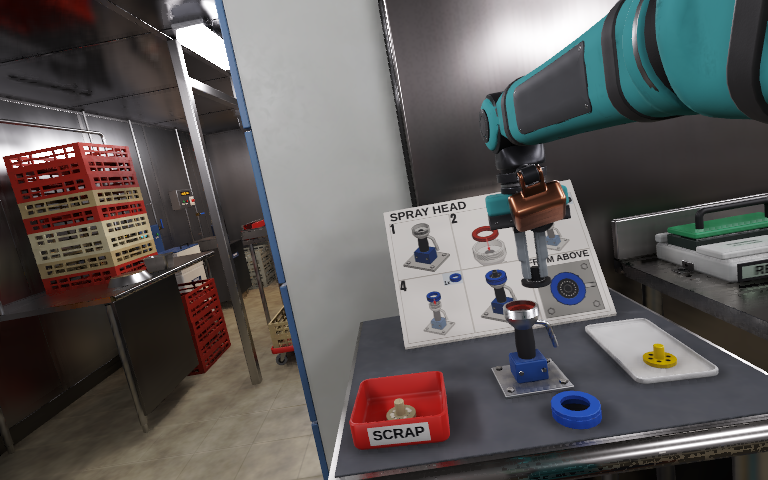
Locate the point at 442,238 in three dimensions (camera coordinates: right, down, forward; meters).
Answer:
(0.127, -0.003, 0.902)

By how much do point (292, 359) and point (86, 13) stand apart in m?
2.318

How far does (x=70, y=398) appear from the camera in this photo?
294.2 centimetres

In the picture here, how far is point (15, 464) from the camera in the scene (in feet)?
7.507

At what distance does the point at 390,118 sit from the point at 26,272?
3.026m

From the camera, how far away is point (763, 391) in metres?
0.526

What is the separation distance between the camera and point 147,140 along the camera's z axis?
445.7cm

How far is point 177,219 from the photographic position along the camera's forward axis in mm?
4781

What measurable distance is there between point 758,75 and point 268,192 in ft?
3.237

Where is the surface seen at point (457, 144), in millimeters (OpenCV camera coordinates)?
(174, -226, 983)

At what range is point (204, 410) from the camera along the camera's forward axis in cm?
250.4

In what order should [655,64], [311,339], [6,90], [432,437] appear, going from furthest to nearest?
[6,90] > [311,339] > [432,437] > [655,64]

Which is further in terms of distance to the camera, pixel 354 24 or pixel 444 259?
pixel 354 24

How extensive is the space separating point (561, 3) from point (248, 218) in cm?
565.9

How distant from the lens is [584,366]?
2.154 ft

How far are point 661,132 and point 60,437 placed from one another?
10.944 ft

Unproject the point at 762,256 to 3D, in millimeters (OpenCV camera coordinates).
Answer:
(680, 30, 745)

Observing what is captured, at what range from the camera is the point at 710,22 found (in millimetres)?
194

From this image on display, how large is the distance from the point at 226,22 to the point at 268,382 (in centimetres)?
229.0

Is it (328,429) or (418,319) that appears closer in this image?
(418,319)

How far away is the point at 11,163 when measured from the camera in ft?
8.505

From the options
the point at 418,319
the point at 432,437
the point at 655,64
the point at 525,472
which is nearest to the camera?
the point at 655,64
